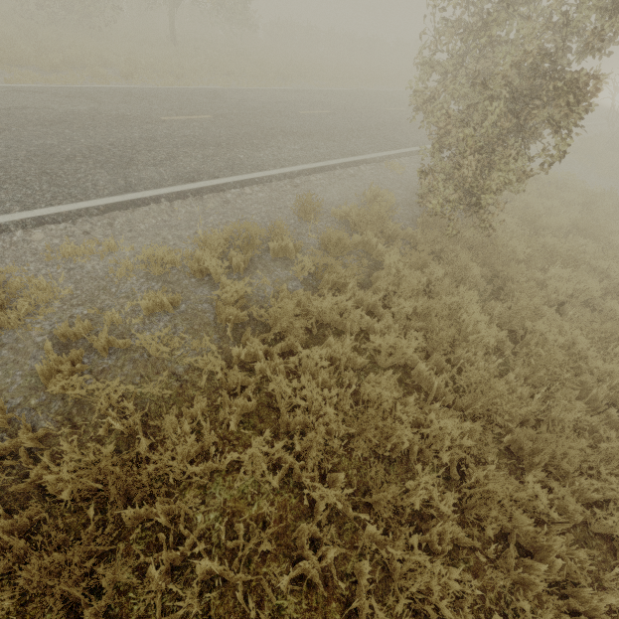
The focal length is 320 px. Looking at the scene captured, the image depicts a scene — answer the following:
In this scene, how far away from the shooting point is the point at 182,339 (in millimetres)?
4200

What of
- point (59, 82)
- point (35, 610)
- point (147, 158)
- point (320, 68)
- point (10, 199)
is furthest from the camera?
point (320, 68)

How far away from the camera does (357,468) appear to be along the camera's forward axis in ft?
11.6

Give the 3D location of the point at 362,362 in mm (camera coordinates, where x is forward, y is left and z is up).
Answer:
(4355, -725, -728)

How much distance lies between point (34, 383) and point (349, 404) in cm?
352

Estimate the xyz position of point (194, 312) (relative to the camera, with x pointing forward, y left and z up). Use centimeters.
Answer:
(451, 163, -5)

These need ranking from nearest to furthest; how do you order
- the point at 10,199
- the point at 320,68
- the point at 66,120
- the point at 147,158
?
the point at 10,199 < the point at 147,158 < the point at 66,120 < the point at 320,68

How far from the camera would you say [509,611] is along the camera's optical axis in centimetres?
283

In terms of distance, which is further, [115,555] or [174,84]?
[174,84]

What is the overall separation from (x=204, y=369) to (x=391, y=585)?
295cm

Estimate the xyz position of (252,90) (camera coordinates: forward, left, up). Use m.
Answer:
(13.01, 2.29, 8.87)

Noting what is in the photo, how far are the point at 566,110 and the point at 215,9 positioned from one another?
797 inches

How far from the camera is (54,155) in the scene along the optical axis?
6461 mm

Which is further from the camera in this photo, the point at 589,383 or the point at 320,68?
the point at 320,68

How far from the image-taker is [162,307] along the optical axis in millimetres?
4395

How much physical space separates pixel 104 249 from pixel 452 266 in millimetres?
6199

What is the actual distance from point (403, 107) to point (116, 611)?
18.4 meters

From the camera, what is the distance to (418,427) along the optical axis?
392cm

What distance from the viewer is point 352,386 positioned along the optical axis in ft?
14.1

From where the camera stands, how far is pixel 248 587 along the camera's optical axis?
269 cm

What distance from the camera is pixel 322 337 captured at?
482 cm

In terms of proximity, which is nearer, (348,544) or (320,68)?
(348,544)
